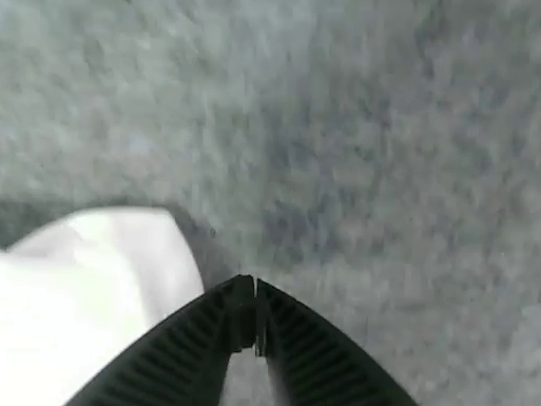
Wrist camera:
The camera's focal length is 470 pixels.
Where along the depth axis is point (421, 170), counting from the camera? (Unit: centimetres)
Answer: It's roughly 12.8cm from the lens.
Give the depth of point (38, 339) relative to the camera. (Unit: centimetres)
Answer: Estimated at 14.0cm.
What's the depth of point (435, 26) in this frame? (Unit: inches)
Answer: Point (435, 26) sits about 4.7in away.
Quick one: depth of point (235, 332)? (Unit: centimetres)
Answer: The camera is 11.7cm from point (235, 332).
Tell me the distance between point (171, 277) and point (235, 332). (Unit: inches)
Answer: I'd say 1.1in.
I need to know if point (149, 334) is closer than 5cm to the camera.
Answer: No
